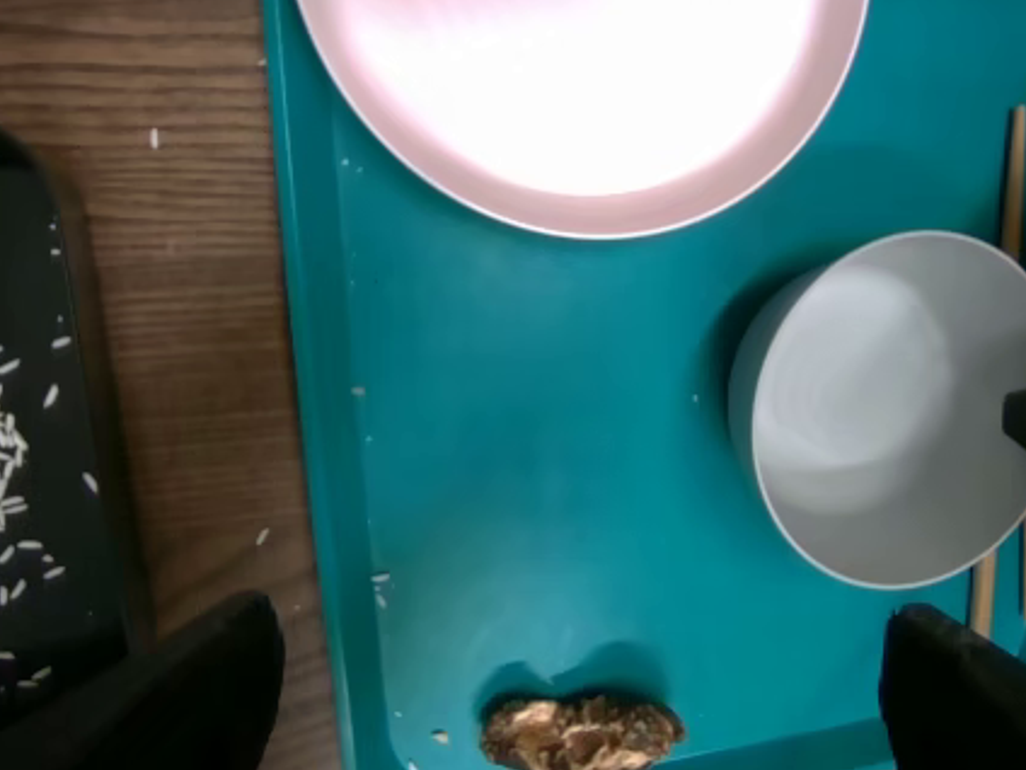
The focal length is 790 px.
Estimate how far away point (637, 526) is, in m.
0.291
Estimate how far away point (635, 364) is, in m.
0.282
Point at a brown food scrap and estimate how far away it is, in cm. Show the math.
Position in the image: (574, 742)
Opposite edges: (482, 740), (676, 740)
Apparent size = 676 − 482 = 194 px
Actual size ≈ 6.9 cm
Depth = focal length × actual size / apparent size = 790 × 6.9 / 194 = 28.1 cm
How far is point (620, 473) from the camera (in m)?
0.286
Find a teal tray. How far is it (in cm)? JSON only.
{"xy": [531, 485], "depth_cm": 27.9}
